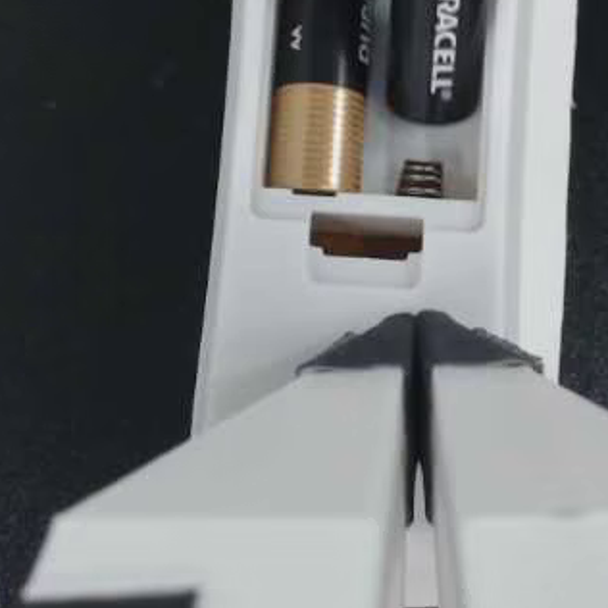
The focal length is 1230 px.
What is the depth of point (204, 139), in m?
0.199
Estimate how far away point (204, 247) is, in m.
0.197
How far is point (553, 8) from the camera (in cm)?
19.3
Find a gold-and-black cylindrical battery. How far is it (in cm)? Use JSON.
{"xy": [324, 47], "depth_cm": 17.6}
